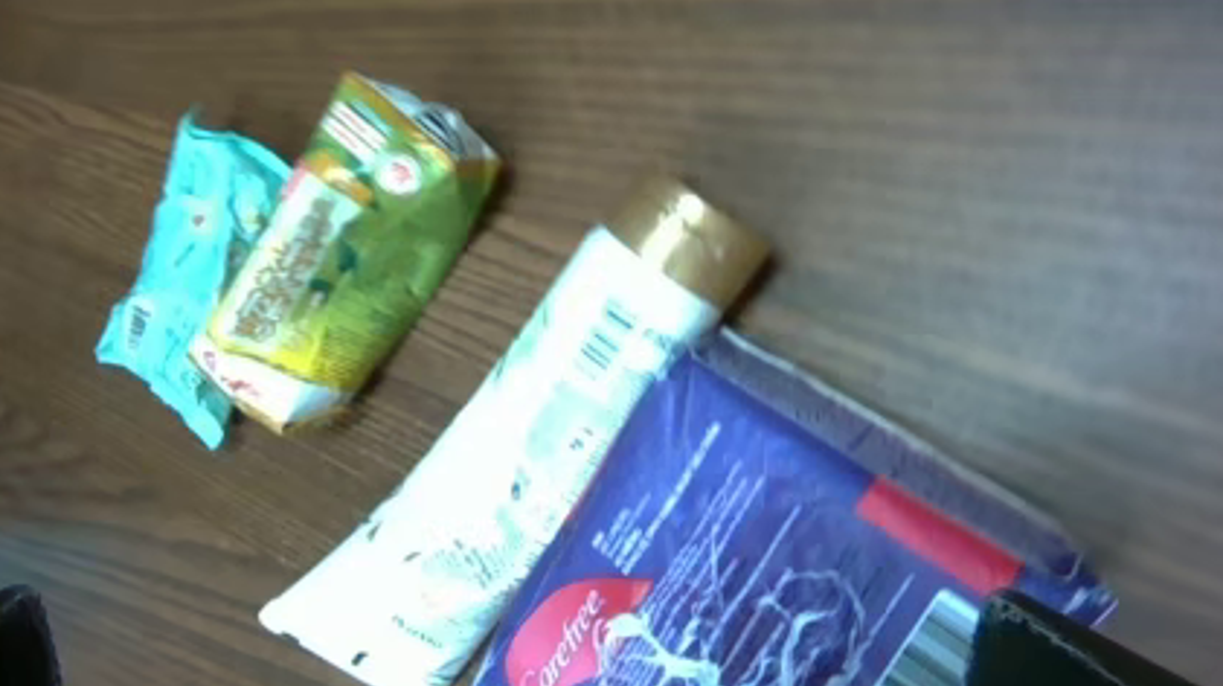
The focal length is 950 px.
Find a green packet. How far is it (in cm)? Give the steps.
Position in the image: (387, 187)
Opposite edges: (258, 418), (433, 106)
Size in the image = √((433 - 258)² + (418 - 106)²) = 358 px
Real size ≈ 13.1 cm
Distance = focal length · real size / size in the image = 950 · 13.1 / 358 = 34.8 cm
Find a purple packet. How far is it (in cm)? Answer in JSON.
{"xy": [730, 652], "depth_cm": 24.2}
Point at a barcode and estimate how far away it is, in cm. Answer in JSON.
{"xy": [925, 678], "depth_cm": 22.4}
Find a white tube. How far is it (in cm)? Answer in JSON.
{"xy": [393, 606], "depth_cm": 31.2}
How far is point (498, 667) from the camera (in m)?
0.279
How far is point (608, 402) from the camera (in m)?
0.288
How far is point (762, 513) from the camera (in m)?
0.245
